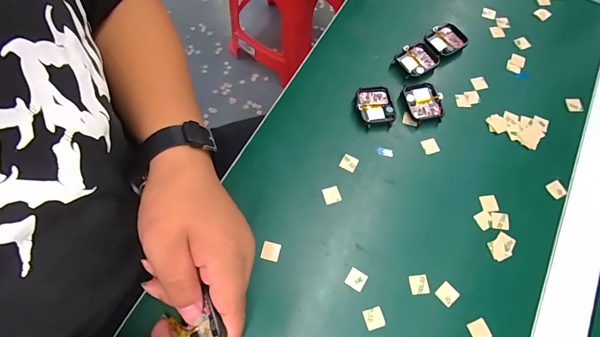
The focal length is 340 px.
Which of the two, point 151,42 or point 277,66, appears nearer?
point 151,42

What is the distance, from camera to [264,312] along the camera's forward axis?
28.2 centimetres

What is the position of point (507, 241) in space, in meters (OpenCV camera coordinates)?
(0.190, 0.066, 0.309)

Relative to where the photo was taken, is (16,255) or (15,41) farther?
(16,255)

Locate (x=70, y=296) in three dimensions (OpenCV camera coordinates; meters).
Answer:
(-0.161, 0.090, 0.238)

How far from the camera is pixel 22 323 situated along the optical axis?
0.217 m

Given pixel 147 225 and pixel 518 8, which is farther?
pixel 518 8

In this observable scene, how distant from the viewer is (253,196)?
0.320m

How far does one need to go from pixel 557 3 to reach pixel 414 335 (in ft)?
1.456

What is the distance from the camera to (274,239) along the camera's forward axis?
306 mm

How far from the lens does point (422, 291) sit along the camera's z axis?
0.292 m

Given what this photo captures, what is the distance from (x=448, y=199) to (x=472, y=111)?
0.348 feet

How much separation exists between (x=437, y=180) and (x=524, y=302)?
0.411 ft

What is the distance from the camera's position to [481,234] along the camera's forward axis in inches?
12.30

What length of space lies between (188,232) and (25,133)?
10.8cm

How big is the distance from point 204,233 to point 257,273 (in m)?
0.086

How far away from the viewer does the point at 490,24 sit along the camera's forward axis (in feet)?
1.357

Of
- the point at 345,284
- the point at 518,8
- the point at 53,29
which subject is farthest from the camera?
the point at 518,8

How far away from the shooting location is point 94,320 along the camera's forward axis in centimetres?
24.4

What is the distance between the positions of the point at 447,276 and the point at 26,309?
31.6 cm

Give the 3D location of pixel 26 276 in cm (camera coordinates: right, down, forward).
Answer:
(-17.7, 7.0, 21.9)

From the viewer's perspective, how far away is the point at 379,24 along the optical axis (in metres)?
0.405

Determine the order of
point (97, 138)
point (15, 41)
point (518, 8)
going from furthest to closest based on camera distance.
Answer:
point (518, 8) → point (97, 138) → point (15, 41)
